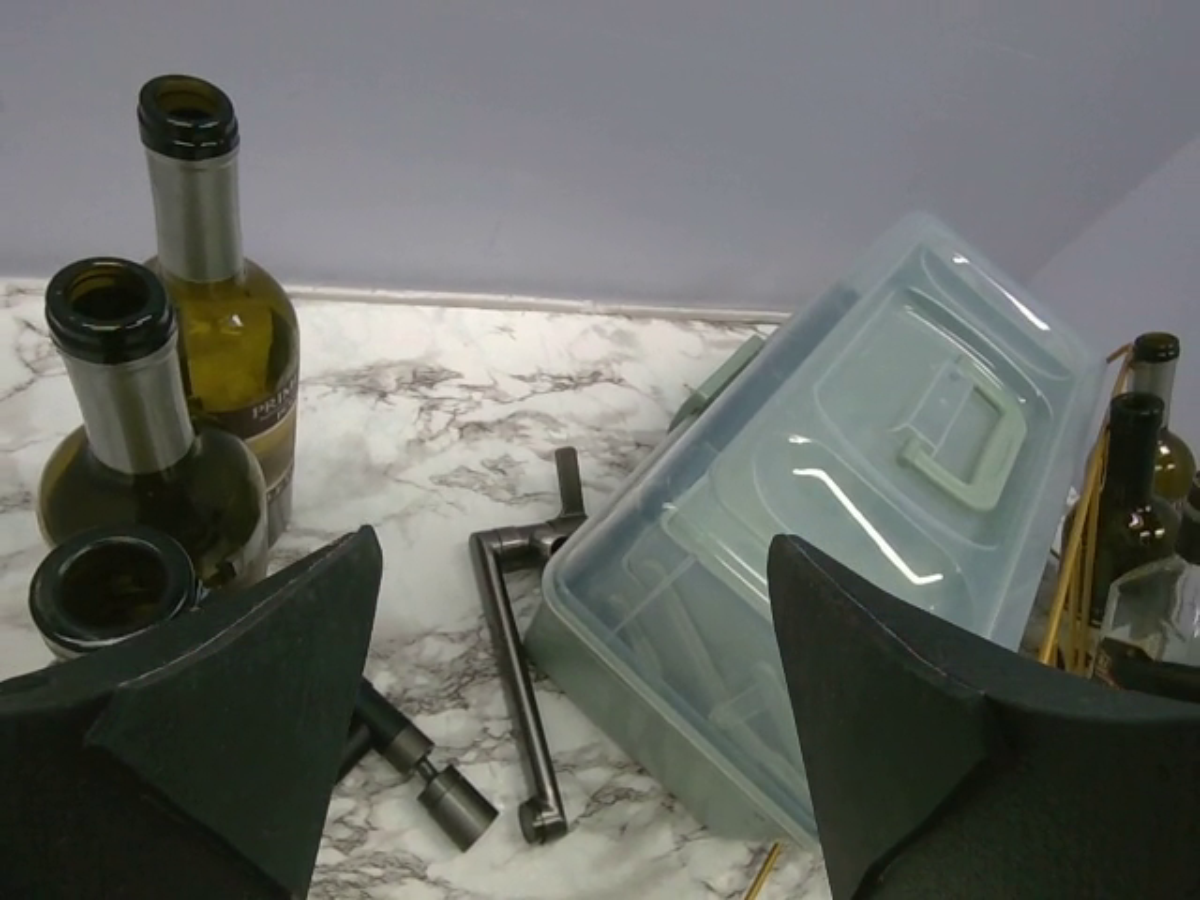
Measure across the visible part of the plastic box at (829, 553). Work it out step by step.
Real size ≈ 42.7 cm
Edges: (628, 751), (1060, 327)
Size in pixels = √((1060 - 628)² + (751 - 327)²) = 605 px
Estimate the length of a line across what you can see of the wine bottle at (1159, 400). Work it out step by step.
Real size ≈ 12.9 cm
Edges: (1150, 332), (1174, 503)
Size in pixels = √((1174 - 1150)² + (503 - 332)²) = 173 px
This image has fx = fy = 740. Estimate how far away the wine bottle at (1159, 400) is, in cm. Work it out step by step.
Depth = focal length × real size / size in pixels = 740 × 12.9 / 173 = 55.2 cm
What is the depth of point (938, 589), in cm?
35.1
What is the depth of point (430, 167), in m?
0.525
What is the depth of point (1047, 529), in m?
0.413
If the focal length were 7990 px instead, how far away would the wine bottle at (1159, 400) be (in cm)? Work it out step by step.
Depth = focal length × real size / size in pixels = 7990 × 12.9 / 173 = 595.8 cm
